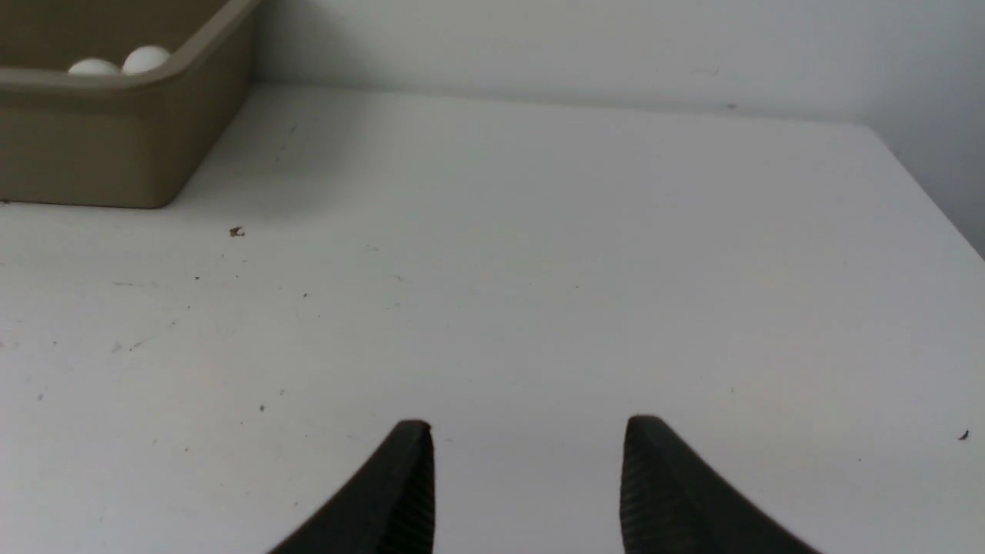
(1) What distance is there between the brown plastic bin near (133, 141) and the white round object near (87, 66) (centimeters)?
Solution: 14.9 cm
